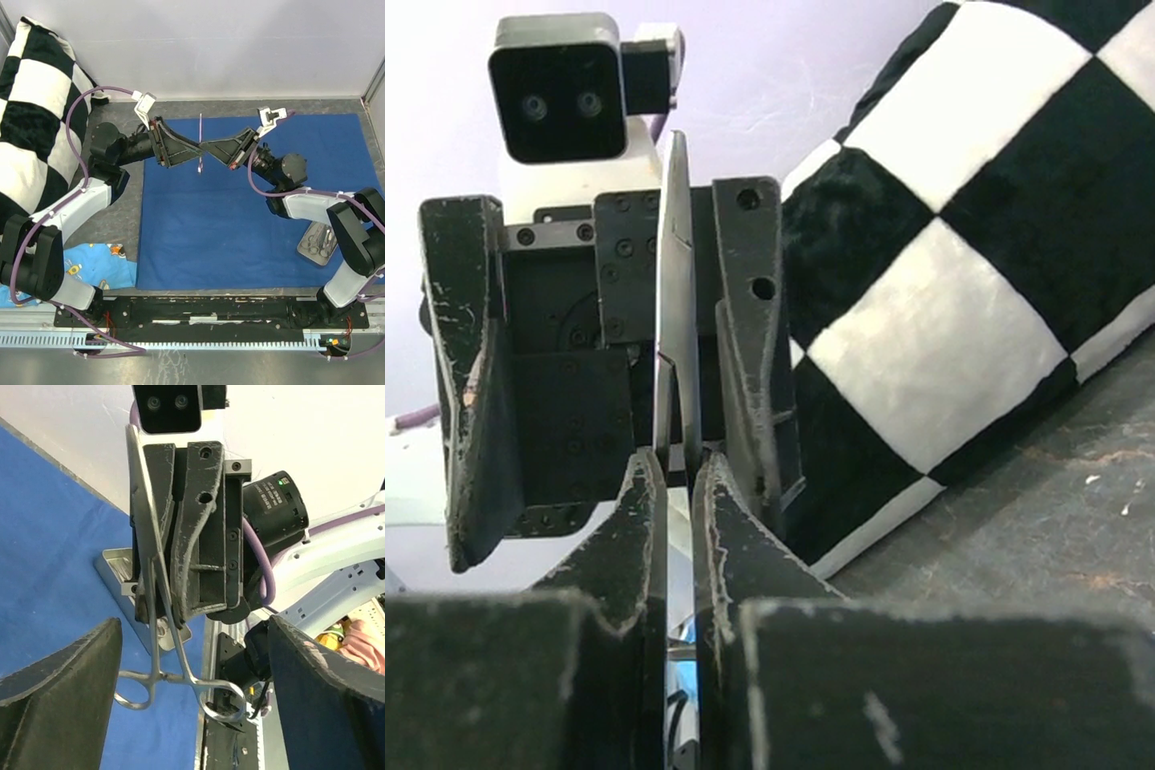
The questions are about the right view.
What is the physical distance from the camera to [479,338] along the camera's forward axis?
18.4cm

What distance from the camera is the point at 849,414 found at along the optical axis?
55.7 cm

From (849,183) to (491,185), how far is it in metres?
0.37

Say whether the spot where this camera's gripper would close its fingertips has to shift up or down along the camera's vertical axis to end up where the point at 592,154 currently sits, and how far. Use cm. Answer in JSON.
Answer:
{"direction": "up", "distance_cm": 9.9}

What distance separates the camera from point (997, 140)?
52.4cm

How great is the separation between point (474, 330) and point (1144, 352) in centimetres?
56.3

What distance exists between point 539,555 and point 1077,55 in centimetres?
71.4

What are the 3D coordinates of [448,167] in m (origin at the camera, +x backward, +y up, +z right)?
(-0.673, 0.222, -0.328)

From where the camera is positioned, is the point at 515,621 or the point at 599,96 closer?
the point at 515,621

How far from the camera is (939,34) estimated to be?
1.958 ft

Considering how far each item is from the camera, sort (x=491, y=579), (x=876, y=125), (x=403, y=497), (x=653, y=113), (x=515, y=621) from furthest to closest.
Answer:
(x=491, y=579), (x=876, y=125), (x=403, y=497), (x=653, y=113), (x=515, y=621)

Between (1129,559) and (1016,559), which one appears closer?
(1129,559)

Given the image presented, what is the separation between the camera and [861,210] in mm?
547

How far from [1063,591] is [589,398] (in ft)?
1.23

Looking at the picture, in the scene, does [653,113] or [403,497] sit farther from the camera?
[403,497]

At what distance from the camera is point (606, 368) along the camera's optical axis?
221 millimetres

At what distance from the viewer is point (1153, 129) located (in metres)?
0.52

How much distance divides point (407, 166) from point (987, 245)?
0.56 m

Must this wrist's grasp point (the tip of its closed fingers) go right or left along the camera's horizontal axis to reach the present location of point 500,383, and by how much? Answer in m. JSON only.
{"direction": "left", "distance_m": 0.058}

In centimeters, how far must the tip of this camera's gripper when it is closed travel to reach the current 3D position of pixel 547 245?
11.3

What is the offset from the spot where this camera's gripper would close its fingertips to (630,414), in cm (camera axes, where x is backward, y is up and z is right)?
(-7.4, 0.8, -2.7)

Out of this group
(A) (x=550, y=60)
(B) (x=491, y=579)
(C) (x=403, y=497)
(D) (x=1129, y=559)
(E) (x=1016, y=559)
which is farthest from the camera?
(B) (x=491, y=579)

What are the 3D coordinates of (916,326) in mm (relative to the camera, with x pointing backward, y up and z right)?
(-540, 44, 109)

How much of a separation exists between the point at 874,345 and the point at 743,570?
0.47m

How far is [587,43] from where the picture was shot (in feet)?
0.69

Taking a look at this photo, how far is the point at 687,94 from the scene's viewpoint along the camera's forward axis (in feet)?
2.25

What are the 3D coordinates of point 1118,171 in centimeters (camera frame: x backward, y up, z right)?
(-51.9, 15.2, 24.4)
